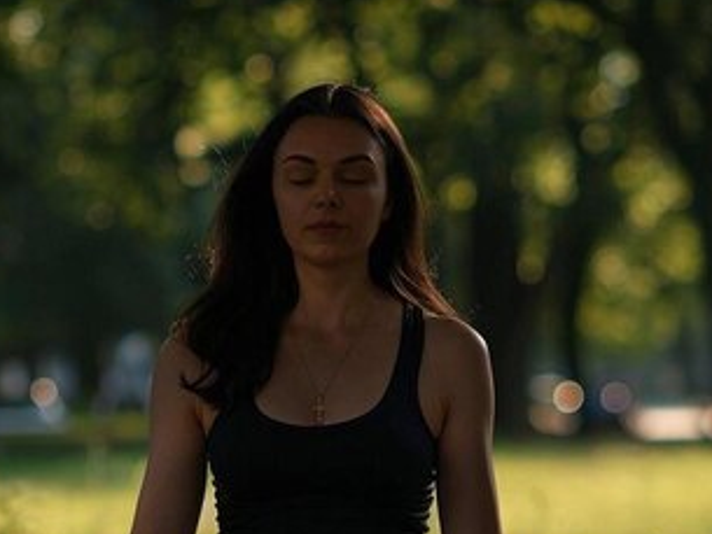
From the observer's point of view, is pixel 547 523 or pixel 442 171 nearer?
pixel 547 523

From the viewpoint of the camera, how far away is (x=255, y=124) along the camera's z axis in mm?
47098

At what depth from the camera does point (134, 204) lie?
4364cm

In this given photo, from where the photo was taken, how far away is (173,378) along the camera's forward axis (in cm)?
667

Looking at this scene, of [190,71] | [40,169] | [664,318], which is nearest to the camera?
[190,71]

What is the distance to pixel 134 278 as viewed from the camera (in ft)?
193

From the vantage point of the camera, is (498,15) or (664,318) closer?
(498,15)

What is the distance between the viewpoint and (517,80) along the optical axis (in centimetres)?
3826

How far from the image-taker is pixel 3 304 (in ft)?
191

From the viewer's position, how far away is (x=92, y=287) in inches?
2299

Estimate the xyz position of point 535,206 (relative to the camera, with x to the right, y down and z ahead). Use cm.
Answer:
(310, -104, 4820)

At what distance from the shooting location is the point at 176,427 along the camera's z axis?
666 cm

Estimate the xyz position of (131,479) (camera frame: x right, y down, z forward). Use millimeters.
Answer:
(-2512, 2381, 31253)

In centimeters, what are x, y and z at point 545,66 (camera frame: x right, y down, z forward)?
(259, -275, 3846)

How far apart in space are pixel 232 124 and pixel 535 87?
1350 cm

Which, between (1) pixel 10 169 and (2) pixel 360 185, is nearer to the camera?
(2) pixel 360 185

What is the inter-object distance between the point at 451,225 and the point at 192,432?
42923mm

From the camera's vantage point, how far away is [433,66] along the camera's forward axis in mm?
36814

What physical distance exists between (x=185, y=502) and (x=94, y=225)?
165ft

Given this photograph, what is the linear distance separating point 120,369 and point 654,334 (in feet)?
49.0

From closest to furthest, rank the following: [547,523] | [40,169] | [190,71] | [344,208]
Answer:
1. [344,208]
2. [547,523]
3. [190,71]
4. [40,169]

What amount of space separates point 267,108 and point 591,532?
76.9 ft

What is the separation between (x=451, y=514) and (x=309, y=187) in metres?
0.85
